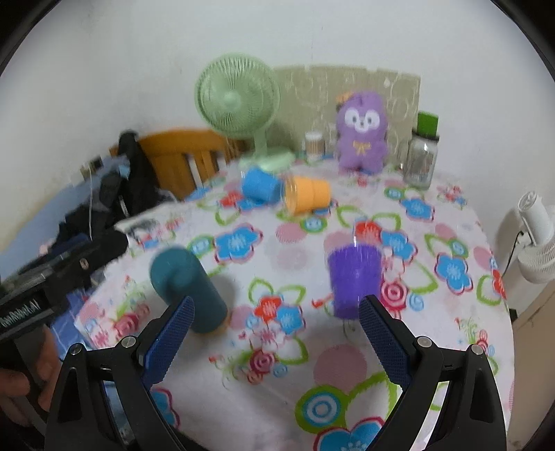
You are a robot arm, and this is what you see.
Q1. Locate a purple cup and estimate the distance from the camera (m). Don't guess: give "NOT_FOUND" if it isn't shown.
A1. [354, 278], 0.21 metres

